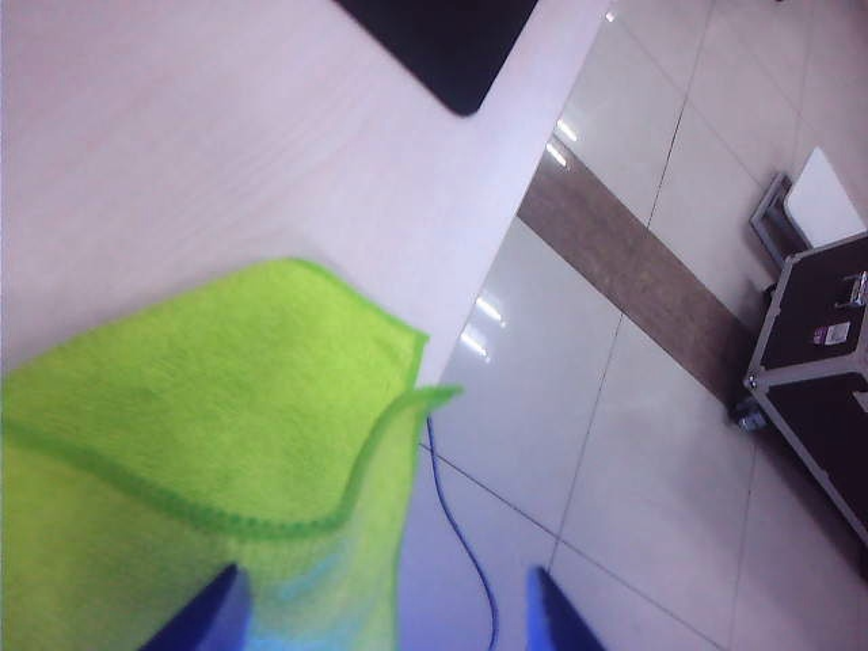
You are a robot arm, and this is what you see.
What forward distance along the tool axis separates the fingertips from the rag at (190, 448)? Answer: 4.0 in
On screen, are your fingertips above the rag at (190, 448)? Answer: no
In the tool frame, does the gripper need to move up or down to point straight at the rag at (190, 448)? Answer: down
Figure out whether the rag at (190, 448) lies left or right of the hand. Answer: left
